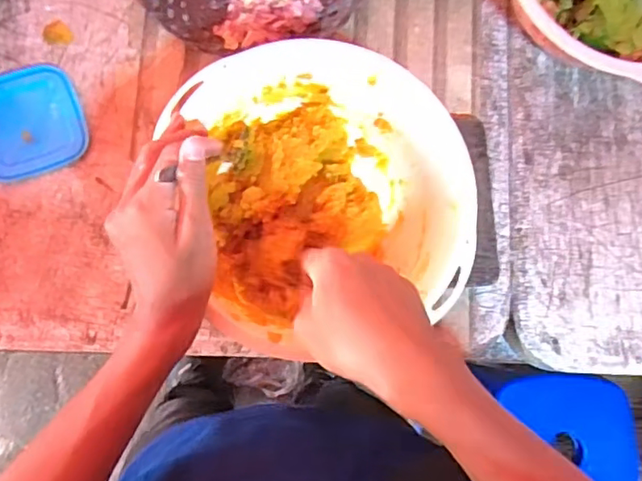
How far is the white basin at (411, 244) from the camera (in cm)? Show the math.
Edges: (215, 60), (305, 361)
True size ≈ 27.0 cm
Size in pixels = sqrt((305 - 215)^2 + (361 - 60)^2) = 314 px
Focal length ≈ 560 px
Depth = focal length * true size / size in pixels = 560 * 27.0 / 314 = 48.2 cm
